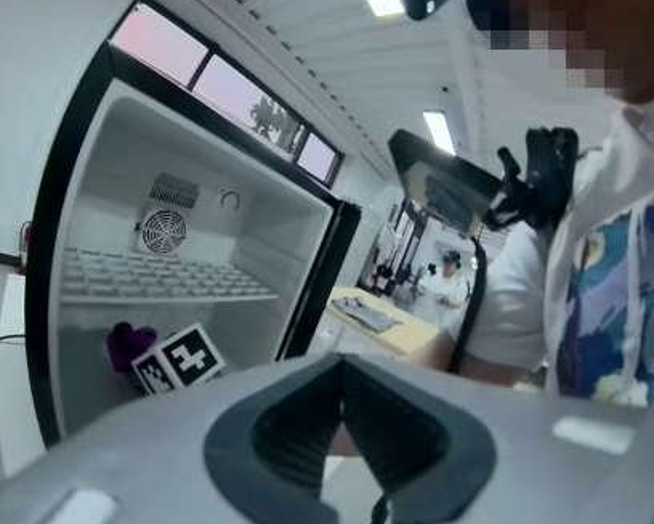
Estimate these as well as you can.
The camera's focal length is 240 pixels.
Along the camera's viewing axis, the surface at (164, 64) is 1.45 m out.
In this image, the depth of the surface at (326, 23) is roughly 1.33 m.
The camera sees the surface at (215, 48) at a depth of 1.65 m.
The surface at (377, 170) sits 3.68 m from the camera.
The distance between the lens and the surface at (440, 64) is 1.34 m.
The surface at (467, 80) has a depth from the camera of 1.21 m.
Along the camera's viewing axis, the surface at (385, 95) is 2.00 m out.
